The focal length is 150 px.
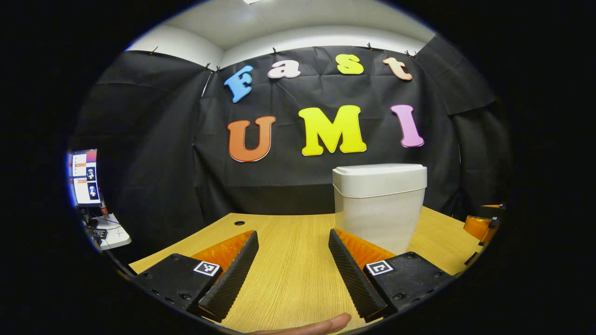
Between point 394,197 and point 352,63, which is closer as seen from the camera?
point 394,197

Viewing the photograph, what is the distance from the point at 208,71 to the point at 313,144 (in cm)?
108.5

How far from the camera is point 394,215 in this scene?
236mm

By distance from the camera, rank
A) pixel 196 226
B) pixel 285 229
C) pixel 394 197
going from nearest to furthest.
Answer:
1. pixel 394 197
2. pixel 285 229
3. pixel 196 226

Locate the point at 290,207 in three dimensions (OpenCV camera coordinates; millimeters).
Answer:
(-38, 223, 762)

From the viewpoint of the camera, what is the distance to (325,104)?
747mm

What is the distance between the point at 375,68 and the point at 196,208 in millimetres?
1584

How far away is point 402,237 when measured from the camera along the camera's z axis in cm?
24.6

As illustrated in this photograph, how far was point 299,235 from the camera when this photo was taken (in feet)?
1.670

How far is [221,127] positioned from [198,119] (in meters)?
0.220

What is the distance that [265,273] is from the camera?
0.278 meters

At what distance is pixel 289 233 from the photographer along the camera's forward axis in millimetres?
523

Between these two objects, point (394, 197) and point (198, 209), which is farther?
point (198, 209)

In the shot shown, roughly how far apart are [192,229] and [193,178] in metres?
0.359

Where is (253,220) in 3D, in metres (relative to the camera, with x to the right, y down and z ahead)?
(-0.216, 0.276, 0.663)

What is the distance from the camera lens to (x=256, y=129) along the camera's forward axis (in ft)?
2.543

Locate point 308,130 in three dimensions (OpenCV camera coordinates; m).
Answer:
(0.055, -0.238, 0.758)

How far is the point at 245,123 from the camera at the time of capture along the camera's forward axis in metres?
0.778

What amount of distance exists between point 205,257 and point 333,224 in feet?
1.943

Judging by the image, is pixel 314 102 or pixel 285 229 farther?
pixel 314 102

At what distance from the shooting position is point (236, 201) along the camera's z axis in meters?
0.770

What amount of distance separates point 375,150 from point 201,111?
1103 mm

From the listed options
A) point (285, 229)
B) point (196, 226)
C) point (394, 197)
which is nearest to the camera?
point (394, 197)
